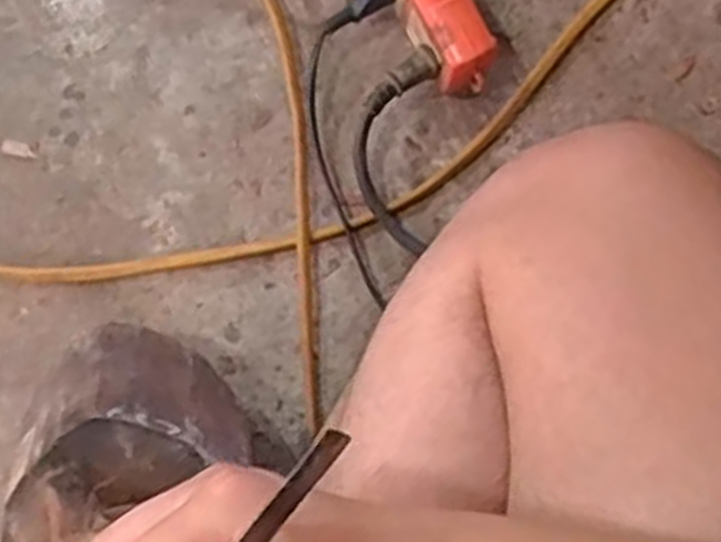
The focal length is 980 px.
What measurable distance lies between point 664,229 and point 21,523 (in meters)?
0.328

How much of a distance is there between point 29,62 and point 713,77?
454 millimetres

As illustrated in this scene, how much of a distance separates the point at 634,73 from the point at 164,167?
314mm

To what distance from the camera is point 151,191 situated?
0.640m

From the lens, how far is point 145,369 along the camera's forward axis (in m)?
0.519

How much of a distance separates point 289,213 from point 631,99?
233 millimetres

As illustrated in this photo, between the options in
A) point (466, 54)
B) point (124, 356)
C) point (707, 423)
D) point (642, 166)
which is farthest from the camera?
point (466, 54)

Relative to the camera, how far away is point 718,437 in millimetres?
409

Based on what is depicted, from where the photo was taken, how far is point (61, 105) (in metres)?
0.646

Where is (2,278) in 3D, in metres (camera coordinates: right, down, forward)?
(-0.235, 0.005, 0.633)

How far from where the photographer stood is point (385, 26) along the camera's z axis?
649mm

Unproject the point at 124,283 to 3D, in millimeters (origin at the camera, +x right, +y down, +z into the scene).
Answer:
(-154, 8, 635)

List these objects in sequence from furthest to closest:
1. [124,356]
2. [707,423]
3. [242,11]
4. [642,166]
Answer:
[242,11]
[124,356]
[642,166]
[707,423]

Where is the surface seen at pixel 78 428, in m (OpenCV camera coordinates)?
(-0.134, 0.075, 0.466)

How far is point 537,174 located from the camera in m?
0.480

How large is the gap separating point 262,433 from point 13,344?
17.4 cm

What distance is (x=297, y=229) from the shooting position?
0.624 m

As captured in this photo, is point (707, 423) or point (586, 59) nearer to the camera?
point (707, 423)

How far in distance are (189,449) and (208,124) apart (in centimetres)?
24.9

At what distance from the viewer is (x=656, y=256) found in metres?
0.432

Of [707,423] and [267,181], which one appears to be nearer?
[707,423]

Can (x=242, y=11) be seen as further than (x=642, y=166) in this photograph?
Yes

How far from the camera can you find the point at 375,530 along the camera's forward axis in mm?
333
